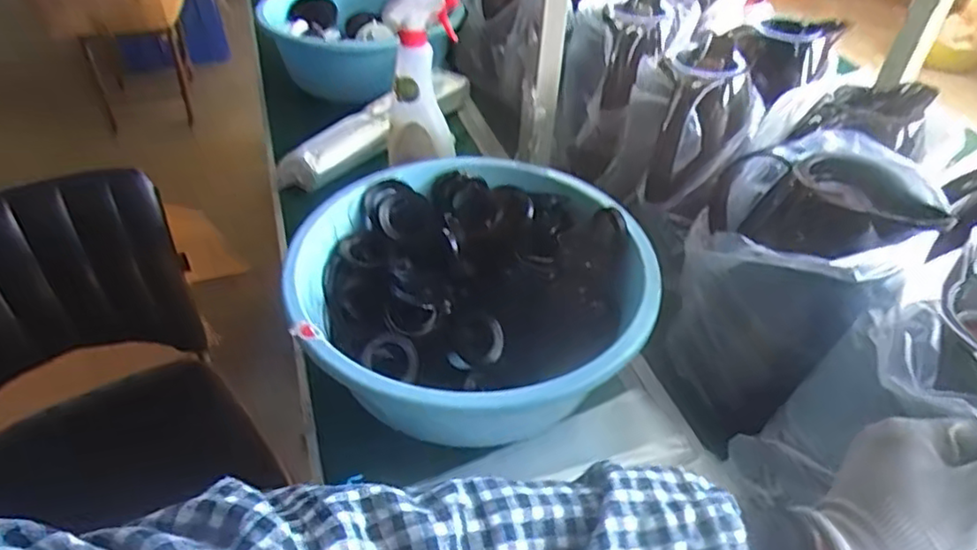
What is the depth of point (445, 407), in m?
0.630
